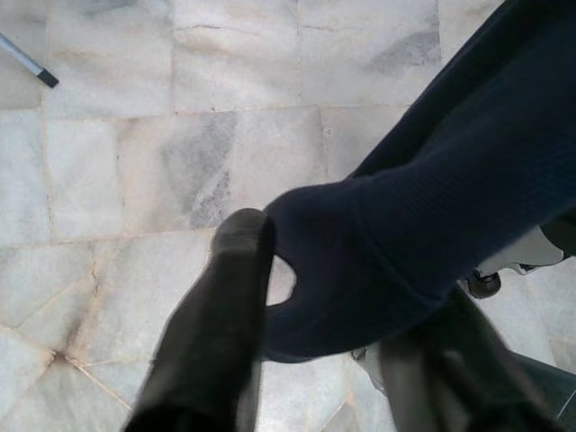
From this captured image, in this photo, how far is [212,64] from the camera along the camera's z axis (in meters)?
0.780

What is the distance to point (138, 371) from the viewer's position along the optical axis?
67.5 cm

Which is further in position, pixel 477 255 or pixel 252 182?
pixel 252 182

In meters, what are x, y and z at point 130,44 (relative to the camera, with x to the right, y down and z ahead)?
(-0.348, -0.379, 0.779)

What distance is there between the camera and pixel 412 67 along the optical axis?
0.802 m

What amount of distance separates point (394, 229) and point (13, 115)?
928mm

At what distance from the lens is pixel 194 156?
0.745 m

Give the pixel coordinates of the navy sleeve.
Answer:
(359, 271)

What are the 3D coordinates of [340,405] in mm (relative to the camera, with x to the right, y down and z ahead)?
(95, 352, 674)

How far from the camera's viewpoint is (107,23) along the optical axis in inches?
30.91

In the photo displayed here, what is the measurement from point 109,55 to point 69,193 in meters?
0.313

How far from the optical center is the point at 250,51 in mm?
789

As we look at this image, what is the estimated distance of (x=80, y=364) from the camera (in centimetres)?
67.2

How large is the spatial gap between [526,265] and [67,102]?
90.2cm

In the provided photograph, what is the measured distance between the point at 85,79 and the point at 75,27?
129 millimetres

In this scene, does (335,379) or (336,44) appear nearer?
(335,379)

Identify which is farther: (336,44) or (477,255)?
(336,44)

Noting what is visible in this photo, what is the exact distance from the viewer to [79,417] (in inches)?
25.90
